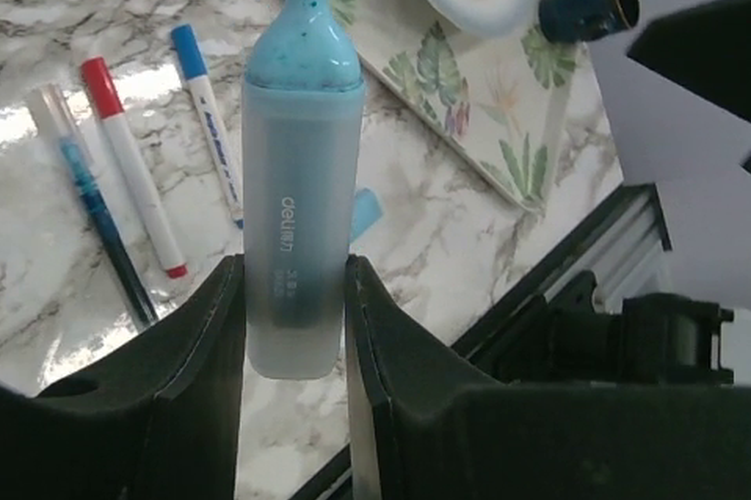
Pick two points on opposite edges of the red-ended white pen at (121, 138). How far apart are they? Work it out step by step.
Actual size ~ 12.2 cm
Opposite edges: (89, 59), (178, 277)
Apparent size = sqrt((178 - 89)**2 + (277 - 59)**2) = 235 px
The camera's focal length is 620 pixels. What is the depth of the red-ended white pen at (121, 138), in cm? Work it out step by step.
Depth = focal length * actual size / apparent size = 620 * 12.2 / 235 = 32.2 cm
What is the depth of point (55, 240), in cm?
29.9
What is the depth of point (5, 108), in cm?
29.0
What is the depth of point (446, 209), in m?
0.50
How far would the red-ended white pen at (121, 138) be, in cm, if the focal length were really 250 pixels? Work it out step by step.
Depth = focal length * actual size / apparent size = 250 * 12.2 / 235 = 13.0 cm
